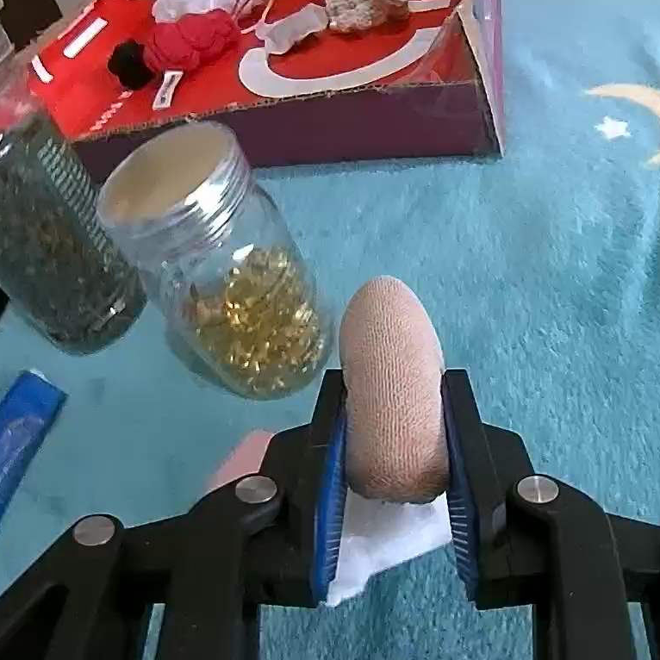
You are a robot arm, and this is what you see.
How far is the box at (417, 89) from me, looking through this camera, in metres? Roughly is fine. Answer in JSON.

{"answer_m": 0.19}

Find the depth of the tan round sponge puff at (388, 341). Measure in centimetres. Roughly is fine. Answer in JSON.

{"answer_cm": 11}

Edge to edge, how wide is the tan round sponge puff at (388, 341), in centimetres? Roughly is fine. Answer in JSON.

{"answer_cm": 2}

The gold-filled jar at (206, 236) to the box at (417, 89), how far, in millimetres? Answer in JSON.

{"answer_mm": 103}

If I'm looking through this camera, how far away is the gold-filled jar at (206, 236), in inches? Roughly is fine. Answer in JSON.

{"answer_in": 5}

